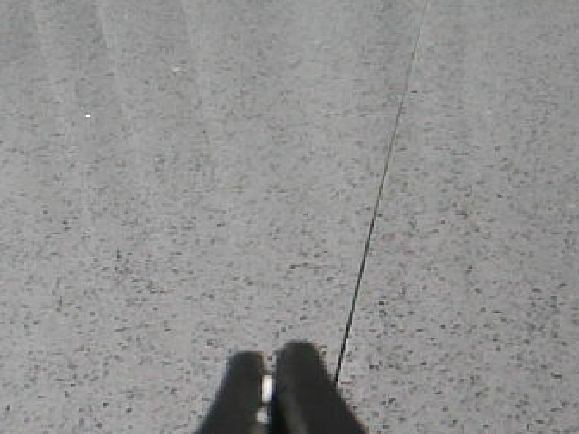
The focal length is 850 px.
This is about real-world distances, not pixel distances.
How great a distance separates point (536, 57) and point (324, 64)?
13.4 centimetres

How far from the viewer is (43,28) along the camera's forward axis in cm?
62.8

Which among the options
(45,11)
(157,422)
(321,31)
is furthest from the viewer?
(45,11)

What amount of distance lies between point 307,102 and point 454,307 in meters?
0.19

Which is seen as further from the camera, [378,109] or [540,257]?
[378,109]

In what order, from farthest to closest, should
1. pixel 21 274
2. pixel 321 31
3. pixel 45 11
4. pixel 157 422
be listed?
pixel 45 11, pixel 321 31, pixel 21 274, pixel 157 422

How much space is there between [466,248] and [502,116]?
121mm

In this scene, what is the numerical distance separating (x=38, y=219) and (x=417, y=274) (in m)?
0.20

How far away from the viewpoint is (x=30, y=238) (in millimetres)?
432

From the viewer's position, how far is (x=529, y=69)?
52.8 cm

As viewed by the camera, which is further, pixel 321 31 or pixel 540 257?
pixel 321 31

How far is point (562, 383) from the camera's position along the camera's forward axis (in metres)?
0.34

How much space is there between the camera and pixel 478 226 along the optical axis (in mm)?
414

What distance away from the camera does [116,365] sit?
1.179ft

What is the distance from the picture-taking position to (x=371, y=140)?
0.48 m

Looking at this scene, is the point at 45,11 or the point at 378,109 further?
the point at 45,11

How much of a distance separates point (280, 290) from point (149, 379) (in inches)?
2.87

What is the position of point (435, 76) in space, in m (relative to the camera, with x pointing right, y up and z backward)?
(0.091, 0.088, -0.531)

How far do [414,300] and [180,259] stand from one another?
11.4 cm

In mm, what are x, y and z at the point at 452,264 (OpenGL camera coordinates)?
(75, -22, -395)

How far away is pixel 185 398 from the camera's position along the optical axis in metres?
0.34

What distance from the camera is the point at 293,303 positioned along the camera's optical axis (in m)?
0.38

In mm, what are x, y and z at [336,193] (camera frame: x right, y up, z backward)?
(25, 12, -442)
